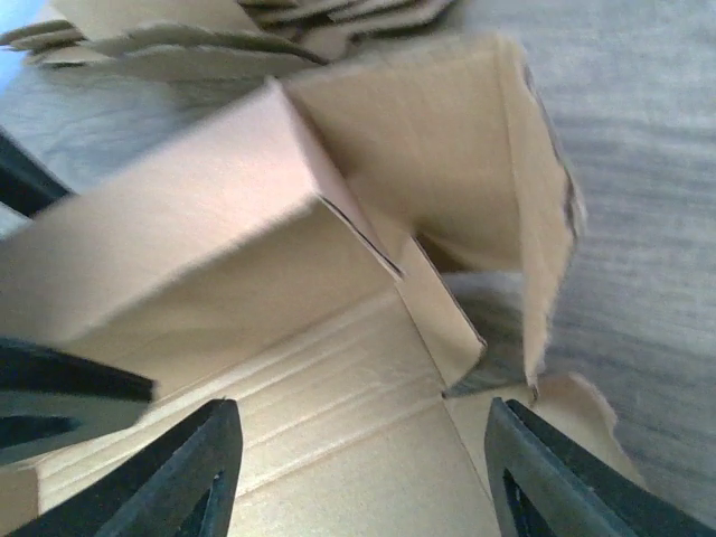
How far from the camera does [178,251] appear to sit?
83 mm

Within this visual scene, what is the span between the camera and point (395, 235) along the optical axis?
153 mm

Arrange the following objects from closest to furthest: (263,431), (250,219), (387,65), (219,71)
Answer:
(250,219)
(387,65)
(263,431)
(219,71)

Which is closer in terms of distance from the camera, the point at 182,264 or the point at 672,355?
the point at 182,264

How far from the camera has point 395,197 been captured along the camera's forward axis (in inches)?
5.34

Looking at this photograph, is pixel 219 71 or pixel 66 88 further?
pixel 66 88

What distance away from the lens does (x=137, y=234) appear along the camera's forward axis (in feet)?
0.30

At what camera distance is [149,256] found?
0.09m

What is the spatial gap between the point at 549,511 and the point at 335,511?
10.1 cm

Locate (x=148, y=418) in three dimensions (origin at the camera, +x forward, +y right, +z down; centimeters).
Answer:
(20.5, -9.8, 7.1)

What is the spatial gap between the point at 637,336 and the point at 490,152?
0.08m

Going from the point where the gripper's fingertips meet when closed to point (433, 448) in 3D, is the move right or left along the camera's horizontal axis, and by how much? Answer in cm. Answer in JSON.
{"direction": "right", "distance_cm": 2.5}

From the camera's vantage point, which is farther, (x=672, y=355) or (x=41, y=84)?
(x=41, y=84)

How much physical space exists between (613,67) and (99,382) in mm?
218

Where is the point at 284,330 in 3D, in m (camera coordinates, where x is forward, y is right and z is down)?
(0.186, -0.030, 0.026)

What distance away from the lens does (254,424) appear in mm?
183

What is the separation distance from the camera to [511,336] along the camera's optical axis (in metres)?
0.15

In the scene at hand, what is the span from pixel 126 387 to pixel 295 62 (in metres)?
0.20

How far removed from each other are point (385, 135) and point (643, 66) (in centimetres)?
13.6

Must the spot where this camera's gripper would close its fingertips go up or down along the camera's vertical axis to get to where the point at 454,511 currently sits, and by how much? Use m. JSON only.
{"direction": "down", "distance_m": 0.044}

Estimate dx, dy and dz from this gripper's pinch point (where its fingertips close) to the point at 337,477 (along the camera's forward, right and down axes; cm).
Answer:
(6.4, -0.8, 4.2)

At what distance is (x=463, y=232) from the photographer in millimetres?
144

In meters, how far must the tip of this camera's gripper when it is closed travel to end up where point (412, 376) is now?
0.07

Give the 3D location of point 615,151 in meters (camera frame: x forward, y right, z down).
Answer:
(0.167, 0.100, -0.045)

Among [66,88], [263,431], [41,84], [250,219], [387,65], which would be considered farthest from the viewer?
[41,84]

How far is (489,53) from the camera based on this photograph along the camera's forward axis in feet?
0.30
